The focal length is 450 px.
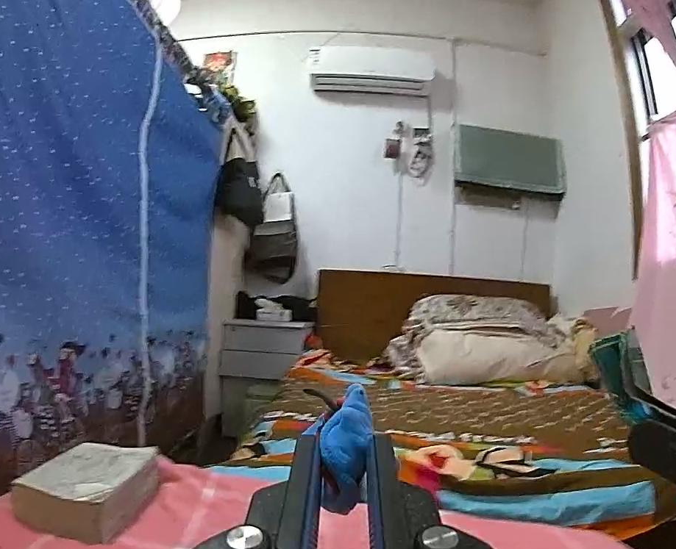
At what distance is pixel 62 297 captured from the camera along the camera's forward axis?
0.811 meters

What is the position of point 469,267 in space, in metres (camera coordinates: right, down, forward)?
(0.779, -0.056, 2.617)

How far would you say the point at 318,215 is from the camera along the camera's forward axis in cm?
268.7

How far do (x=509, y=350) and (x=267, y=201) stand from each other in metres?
1.594

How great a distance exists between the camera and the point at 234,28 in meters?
2.857

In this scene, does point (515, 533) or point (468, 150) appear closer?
point (515, 533)

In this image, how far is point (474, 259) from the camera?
2.620 meters

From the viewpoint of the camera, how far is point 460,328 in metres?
2.041

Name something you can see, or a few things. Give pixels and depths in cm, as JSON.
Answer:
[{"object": "green carton", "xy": [618, 356], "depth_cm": 15.4}, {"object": "thick book", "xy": [87, 489], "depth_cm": 26.9}, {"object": "blue fabric wardrobe", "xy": [9, 238], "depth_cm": 65.4}, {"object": "crumpled blue wrapper", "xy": [346, 452], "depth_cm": 10.9}]

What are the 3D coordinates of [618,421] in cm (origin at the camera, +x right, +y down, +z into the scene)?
(88.5, 43.1, 116.8)

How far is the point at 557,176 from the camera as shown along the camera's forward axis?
8.326ft

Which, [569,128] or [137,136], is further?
[569,128]

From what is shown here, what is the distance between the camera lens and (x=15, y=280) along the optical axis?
671 millimetres

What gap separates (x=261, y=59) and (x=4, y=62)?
247.6 centimetres

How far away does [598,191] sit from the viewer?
2.095m

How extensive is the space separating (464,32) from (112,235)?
2.777 m

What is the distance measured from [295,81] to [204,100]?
1234 mm

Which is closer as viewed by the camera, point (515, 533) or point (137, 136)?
point (515, 533)
